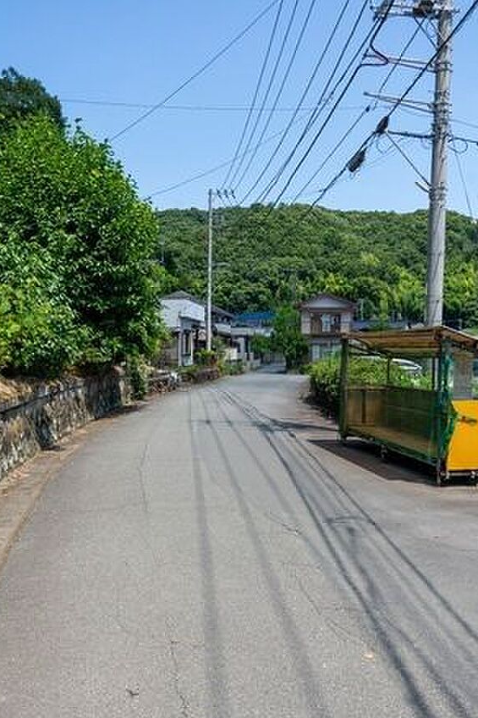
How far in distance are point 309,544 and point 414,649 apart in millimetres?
2579

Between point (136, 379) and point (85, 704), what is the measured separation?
24.9 metres

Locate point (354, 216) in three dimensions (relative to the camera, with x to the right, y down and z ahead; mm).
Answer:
(6423, -7897, 42283)

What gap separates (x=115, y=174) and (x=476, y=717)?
17991mm

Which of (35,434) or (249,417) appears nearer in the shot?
(35,434)

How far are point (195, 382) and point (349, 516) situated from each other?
35418mm

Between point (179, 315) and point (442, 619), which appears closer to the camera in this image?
point (442, 619)

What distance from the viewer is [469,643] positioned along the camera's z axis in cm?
493

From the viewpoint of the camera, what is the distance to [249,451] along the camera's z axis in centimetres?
1393

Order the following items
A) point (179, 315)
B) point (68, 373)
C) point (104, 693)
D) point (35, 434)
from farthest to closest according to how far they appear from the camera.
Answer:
point (179, 315) → point (68, 373) → point (35, 434) → point (104, 693)

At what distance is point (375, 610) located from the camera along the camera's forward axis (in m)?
5.51

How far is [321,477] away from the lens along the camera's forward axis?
11.4m

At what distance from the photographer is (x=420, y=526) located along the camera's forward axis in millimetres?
8316

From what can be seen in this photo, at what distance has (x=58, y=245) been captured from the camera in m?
18.0

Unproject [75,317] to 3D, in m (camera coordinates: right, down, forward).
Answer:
(-3.67, -0.94, 17.19)

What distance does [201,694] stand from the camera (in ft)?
13.5

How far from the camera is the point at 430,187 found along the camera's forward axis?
15492 millimetres

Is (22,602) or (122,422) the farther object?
(122,422)

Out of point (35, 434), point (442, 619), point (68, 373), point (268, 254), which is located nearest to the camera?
point (442, 619)

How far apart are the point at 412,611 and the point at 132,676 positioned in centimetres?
220

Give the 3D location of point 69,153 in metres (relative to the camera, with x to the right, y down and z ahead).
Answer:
(-4.36, -5.29, 19.73)

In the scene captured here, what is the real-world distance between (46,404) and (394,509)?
791cm

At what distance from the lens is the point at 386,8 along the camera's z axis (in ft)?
38.5
